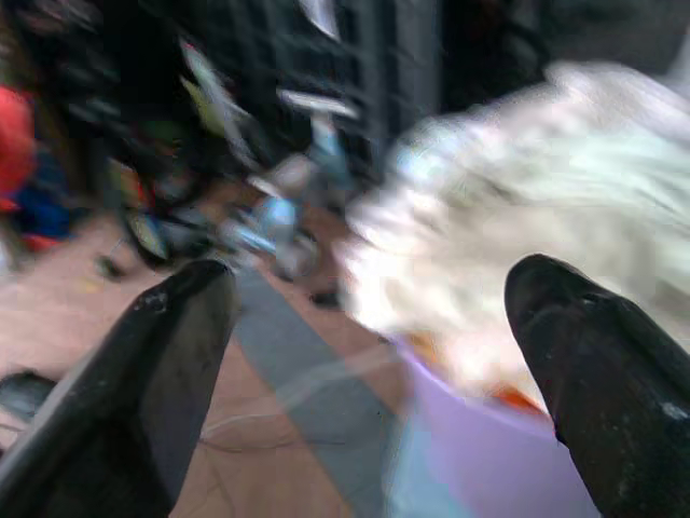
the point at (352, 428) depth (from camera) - 95.8 cm
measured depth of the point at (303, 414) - 99.5 cm
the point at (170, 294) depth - 7.6 cm
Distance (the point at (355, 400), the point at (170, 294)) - 98.2 cm
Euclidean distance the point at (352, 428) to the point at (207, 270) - 94.6 cm
